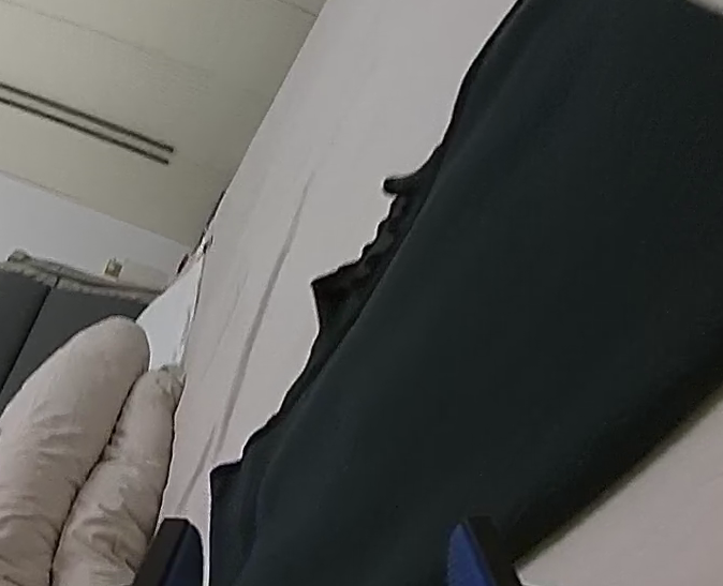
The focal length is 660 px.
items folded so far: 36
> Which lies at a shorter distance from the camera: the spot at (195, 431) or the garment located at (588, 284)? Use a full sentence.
Weighing the spot at (195, 431) against the garment located at (588, 284) for camera distance, the nearer is the garment located at (588, 284).
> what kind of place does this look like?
it looks like an indoor room with a bed or something similar covered in a pale sheet.
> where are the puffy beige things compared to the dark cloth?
they're to the left of the dark cloth in the picture.
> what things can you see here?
there's a dark piece of fabric, a pale sheet under it, some puffy beige pillows or bedding, and two gripper tips at the bottom edge.
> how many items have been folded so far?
36 items have been folded so far.
